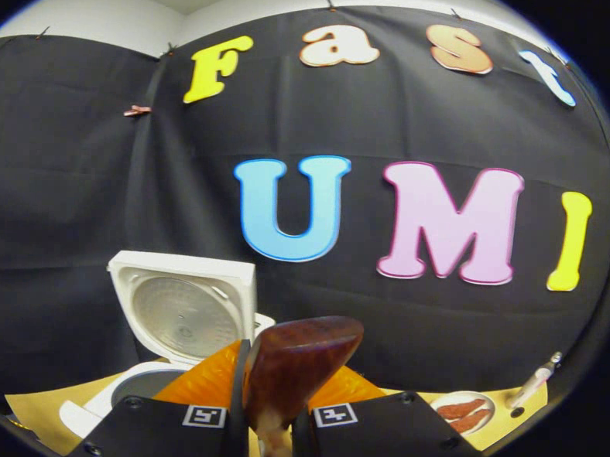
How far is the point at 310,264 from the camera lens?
0.639 metres

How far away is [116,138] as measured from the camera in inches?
28.14

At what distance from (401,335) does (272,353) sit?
0.621 meters

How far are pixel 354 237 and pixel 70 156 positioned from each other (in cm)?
112.6

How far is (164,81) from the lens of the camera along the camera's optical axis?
71.7 cm

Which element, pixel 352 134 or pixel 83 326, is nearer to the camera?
pixel 352 134

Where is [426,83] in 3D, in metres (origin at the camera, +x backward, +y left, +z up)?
(-0.502, -0.348, 0.436)

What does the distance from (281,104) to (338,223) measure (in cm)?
41.8

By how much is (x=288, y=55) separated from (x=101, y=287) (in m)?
1.182

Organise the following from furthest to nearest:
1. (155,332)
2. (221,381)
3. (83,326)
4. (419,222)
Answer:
(83,326), (419,222), (155,332), (221,381)

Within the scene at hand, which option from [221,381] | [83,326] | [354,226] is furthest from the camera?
[83,326]

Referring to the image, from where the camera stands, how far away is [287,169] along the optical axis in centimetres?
64.9

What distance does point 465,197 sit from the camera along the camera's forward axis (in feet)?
1.631

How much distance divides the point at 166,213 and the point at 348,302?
24.70 inches

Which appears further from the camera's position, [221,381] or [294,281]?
[294,281]

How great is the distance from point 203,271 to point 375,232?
425mm

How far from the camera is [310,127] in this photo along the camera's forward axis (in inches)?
24.51

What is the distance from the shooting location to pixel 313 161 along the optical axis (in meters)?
0.622

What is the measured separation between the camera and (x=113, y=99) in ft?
2.271

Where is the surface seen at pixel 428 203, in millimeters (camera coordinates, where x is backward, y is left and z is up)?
(-533, -293, 65)

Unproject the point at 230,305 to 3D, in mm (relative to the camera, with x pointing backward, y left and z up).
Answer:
(-292, 92, -111)

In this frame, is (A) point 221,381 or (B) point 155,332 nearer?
(A) point 221,381

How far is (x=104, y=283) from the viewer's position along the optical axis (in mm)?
709
